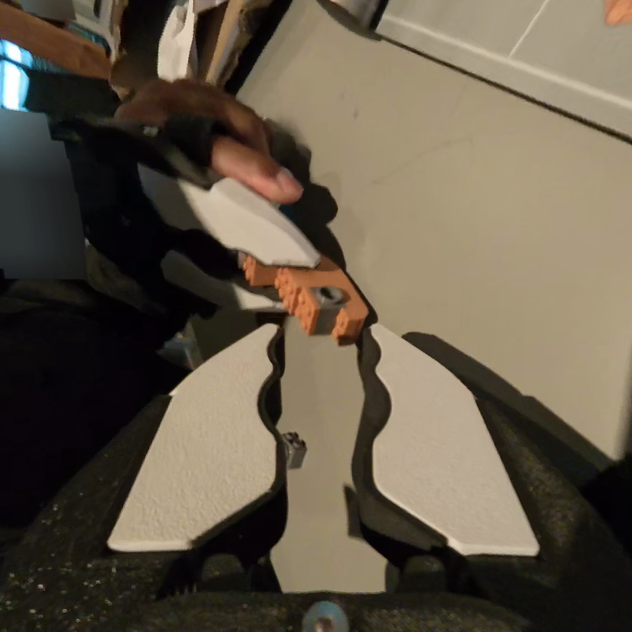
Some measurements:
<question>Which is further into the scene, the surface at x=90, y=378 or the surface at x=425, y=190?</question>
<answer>The surface at x=90, y=378.</answer>
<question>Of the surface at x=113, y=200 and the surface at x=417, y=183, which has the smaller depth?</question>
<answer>The surface at x=417, y=183.</answer>
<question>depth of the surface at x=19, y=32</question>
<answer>230.4 centimetres.</answer>
